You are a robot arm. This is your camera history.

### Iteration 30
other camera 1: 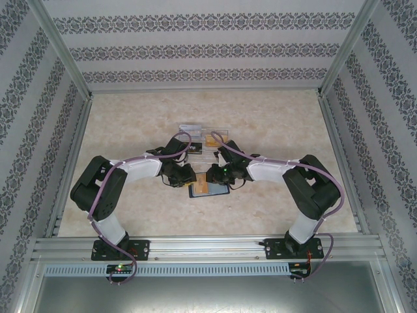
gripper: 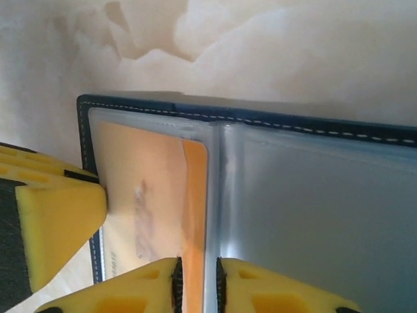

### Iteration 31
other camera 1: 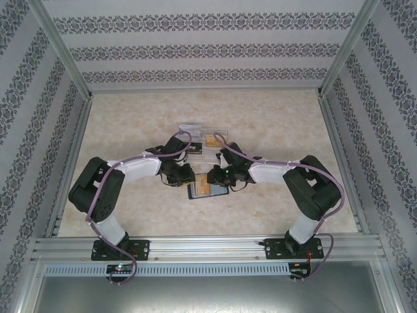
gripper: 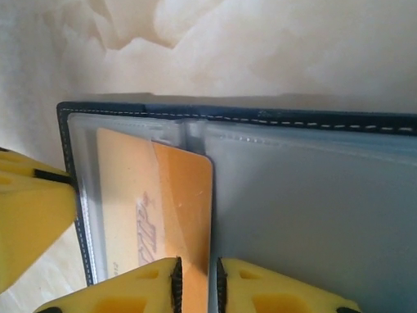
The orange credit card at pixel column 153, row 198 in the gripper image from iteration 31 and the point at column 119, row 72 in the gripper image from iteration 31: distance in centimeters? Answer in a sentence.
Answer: The distance from the orange credit card at pixel column 153, row 198 in the gripper image from iteration 31 to the point at column 119, row 72 in the gripper image from iteration 31 is 4.8 cm.
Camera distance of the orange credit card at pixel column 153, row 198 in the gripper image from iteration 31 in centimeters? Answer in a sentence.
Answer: Looking through the camera, the orange credit card at pixel column 153, row 198 in the gripper image from iteration 31 is about 10.9 cm away.
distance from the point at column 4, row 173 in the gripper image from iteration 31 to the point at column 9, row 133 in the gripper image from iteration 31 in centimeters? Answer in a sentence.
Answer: distance from the point at column 4, row 173 in the gripper image from iteration 31 to the point at column 9, row 133 in the gripper image from iteration 31 is roughly 9.6 cm
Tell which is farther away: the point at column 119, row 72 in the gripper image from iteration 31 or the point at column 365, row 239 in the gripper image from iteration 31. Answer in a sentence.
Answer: Measured from the camera, the farther of the point at column 119, row 72 in the gripper image from iteration 31 and the point at column 365, row 239 in the gripper image from iteration 31 is the point at column 119, row 72 in the gripper image from iteration 31.
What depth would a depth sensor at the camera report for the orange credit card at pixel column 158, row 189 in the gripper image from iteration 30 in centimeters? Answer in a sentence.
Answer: Seen from the camera, the orange credit card at pixel column 158, row 189 in the gripper image from iteration 30 lies at a depth of 10.4 cm.
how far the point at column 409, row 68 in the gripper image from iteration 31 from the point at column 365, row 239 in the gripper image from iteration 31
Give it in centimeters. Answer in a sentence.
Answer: distance from the point at column 409, row 68 in the gripper image from iteration 31 to the point at column 365, row 239 in the gripper image from iteration 31 is roughly 3.6 cm
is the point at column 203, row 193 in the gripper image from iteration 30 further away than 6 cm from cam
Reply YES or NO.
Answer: YES
